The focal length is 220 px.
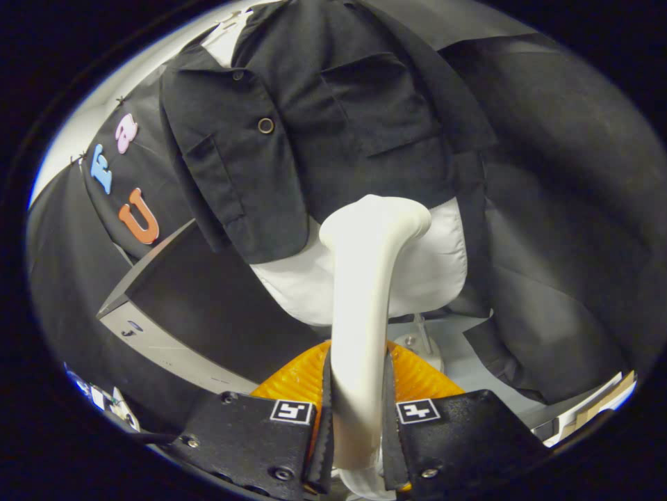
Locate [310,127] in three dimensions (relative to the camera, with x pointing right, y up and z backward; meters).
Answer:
(-0.031, 0.163, -0.224)

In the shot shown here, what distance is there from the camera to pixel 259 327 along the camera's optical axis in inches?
21.26

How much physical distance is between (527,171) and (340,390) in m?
0.604

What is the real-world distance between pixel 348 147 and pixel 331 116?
4.9 centimetres

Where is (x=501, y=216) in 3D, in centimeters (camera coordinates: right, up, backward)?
(50.8, 12.3, -53.4)

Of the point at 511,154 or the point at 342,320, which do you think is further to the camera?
the point at 511,154

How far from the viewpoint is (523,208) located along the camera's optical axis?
0.433m

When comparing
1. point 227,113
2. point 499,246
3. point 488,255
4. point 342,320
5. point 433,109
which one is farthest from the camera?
point 488,255

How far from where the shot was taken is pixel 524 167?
1.139 feet

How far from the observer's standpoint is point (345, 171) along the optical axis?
24.4 centimetres

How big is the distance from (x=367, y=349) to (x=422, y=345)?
93.1 centimetres

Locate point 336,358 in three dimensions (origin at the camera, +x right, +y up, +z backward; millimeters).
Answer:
(0, -67, -110)

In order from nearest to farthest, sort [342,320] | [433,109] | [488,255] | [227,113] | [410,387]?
1. [410,387]
2. [342,320]
3. [433,109]
4. [227,113]
5. [488,255]

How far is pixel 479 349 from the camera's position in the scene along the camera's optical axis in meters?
0.843

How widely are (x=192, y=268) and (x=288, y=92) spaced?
39.7cm

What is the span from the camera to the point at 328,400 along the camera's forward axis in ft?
0.247

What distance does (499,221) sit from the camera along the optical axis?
55.0 centimetres

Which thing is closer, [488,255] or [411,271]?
[411,271]

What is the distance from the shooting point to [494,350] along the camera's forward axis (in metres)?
0.770

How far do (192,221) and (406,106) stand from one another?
49.2 cm

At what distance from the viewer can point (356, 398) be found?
0.300 ft

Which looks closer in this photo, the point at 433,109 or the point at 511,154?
the point at 433,109

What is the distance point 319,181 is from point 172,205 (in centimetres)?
91.3
